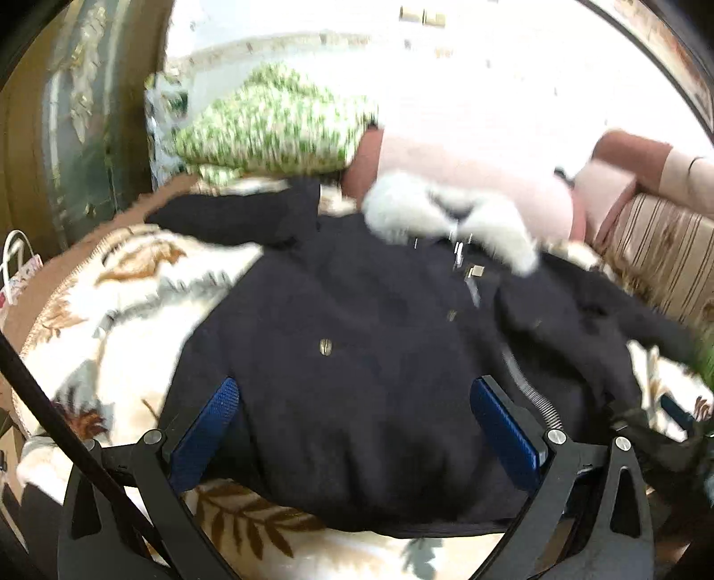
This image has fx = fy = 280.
How far are the spot at pixel (322,339) and the spot at pixel (240,265) from each other? Use millimetres. A rough figure will do.
180 millimeters.

How far are the spot at pixel (489,517) and the spot at pixel (248,155) from each other? Use millimetres. A rough figure will do.
781 millimeters.

How far are the spot at pixel (172,361) and the spot at pixel (156,151) from each other? Use millimetres. A rough figure will do.
980 millimeters.

depth of the spot at pixel (156,151)
Use millimetres. A rough figure will do.
714 millimeters.

Range to the spot at pixel (535,205)? Use millimetres. A rough figure will do.
650 millimeters.

